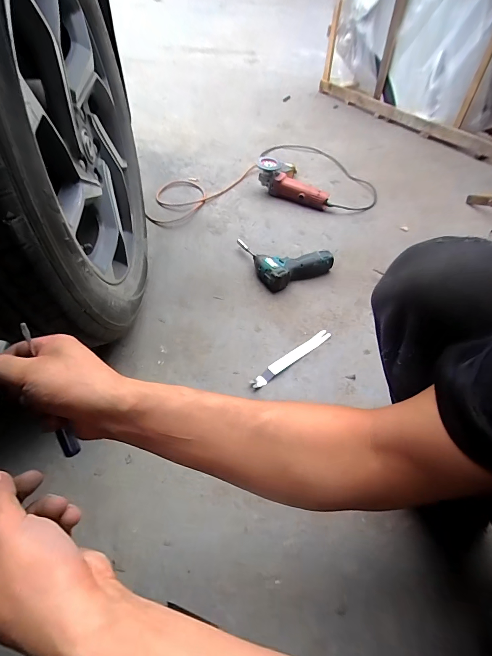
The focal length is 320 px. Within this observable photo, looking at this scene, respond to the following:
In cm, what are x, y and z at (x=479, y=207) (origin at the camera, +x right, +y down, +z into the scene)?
(84.6, -43.7, 117.3)

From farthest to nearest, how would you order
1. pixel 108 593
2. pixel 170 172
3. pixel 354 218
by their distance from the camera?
pixel 170 172, pixel 354 218, pixel 108 593

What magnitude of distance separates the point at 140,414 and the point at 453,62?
6.261ft

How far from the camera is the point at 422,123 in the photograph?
1.621m

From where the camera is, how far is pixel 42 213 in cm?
34.7

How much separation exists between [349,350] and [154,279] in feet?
1.720

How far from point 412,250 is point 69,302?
399mm

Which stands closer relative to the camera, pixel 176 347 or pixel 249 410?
pixel 249 410

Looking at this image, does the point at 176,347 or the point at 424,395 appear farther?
the point at 176,347

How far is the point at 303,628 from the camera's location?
441mm

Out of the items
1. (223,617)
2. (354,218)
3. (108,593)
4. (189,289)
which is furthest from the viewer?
(354,218)

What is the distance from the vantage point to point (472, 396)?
0.707 feet

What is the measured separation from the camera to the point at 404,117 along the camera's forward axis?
5.433ft

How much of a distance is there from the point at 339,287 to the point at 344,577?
2.088ft

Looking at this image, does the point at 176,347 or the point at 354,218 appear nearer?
the point at 176,347

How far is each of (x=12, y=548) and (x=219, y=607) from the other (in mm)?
382

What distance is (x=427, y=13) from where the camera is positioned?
1389 millimetres

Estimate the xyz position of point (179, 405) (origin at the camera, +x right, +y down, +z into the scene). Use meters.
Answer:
(-0.054, 0.062, 0.260)

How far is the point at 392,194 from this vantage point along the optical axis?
123.3cm

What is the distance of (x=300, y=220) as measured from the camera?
3.498 feet

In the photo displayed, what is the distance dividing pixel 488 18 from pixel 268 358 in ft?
5.489

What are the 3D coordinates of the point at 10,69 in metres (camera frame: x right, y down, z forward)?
(-0.224, -0.247, 0.308)

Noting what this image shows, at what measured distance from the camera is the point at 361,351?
74.2 centimetres
